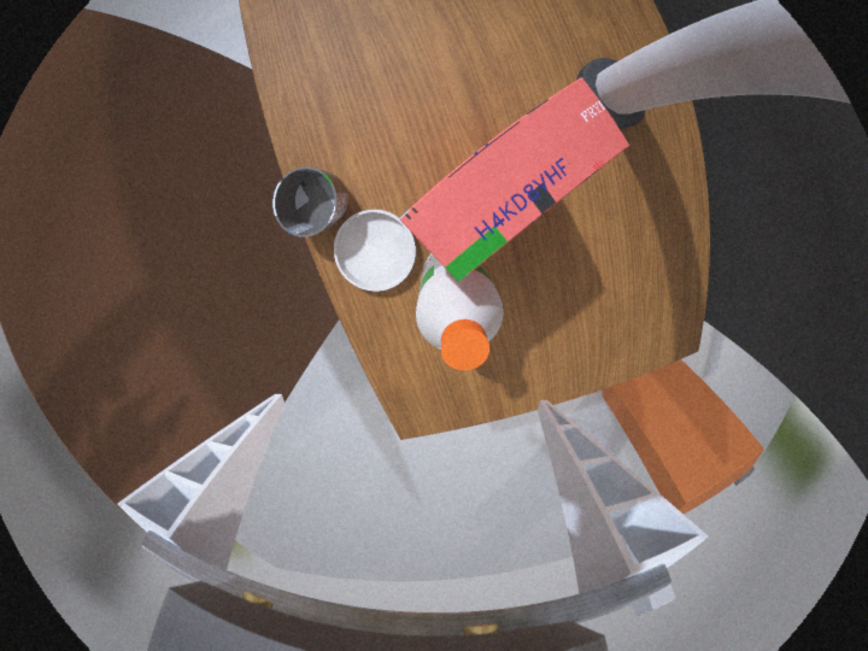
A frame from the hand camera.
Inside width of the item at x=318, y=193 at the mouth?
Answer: 6.7cm
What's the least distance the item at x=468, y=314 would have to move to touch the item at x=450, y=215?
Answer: 0.8cm
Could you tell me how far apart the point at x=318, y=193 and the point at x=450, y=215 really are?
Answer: 21.5cm
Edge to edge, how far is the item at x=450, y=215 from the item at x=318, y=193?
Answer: 7.6cm
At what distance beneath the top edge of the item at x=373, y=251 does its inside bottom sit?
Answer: 1.2cm
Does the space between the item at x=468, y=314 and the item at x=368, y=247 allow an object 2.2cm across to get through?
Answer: no
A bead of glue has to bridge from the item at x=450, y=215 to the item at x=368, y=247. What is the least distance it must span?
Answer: 2.3cm
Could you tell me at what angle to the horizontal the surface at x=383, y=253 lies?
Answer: 0 deg
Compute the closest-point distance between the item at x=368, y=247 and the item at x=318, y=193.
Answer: 0.7cm
